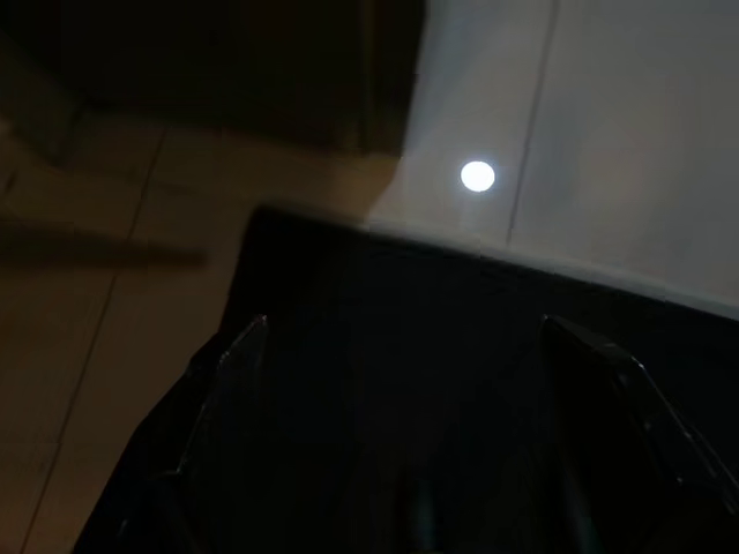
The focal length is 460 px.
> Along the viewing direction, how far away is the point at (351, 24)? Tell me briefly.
About 39.8 centimetres.
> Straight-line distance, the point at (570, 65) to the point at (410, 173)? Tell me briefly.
Somewhere around 32.6 centimetres.
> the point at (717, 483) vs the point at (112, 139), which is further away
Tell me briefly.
I'd go with the point at (112, 139).
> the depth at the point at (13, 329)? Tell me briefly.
The depth is 70.7 centimetres.
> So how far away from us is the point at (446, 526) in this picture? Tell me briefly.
Approximately 62.2 centimetres.
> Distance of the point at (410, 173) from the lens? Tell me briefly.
71.6 centimetres or so.
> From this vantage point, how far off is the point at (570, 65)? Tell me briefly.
Roughly 74.9 centimetres from the viewpoint.
